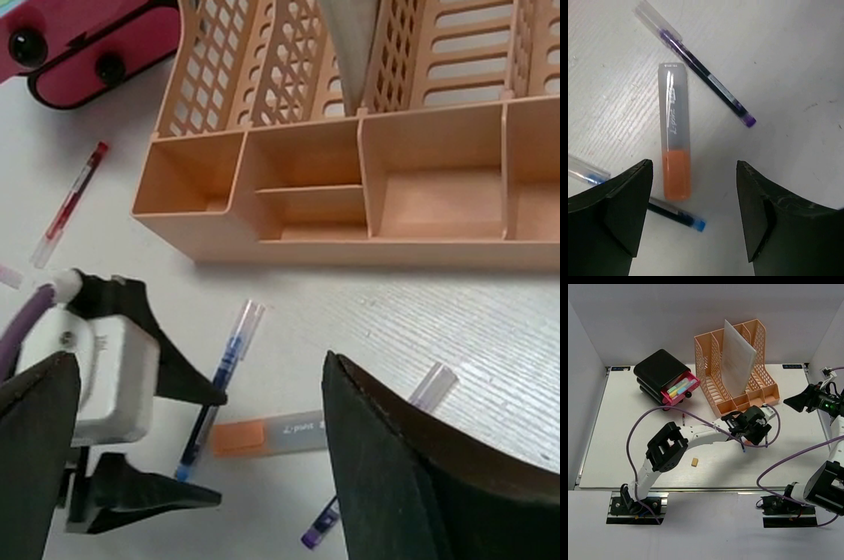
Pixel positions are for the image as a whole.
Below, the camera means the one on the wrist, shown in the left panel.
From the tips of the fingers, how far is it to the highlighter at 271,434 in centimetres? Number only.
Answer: 25.8
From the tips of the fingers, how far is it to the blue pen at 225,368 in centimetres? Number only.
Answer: 29.2
